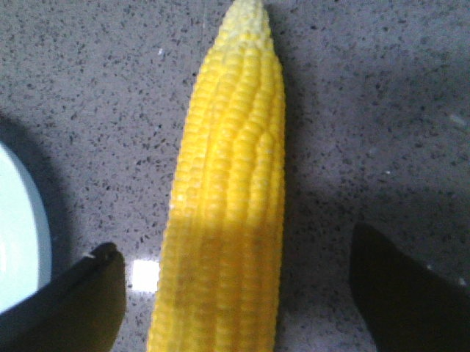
> Once the photo is flipped left to right, which side of the frame holds the plate at (25, 236), right or left?
right
> Which vertical line of a 3x3 composition grid lies closer to the plate at (25, 236): left or right?
left
